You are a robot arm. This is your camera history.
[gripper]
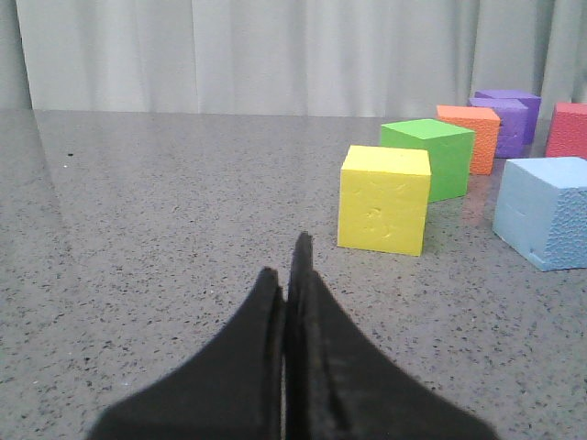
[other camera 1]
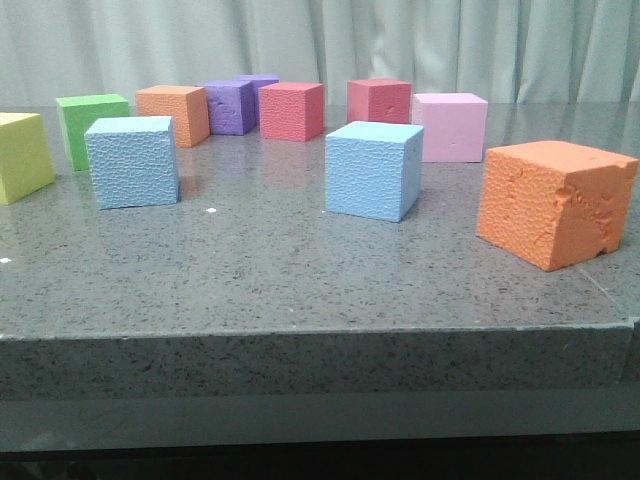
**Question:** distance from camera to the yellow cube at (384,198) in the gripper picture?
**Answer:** 30.8 cm

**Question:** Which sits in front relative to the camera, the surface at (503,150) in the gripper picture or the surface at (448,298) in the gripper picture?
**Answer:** The surface at (448,298) in the gripper picture

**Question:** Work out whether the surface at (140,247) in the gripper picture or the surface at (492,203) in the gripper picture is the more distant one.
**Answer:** The surface at (492,203) in the gripper picture

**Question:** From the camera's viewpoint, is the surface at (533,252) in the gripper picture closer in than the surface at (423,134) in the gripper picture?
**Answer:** Yes

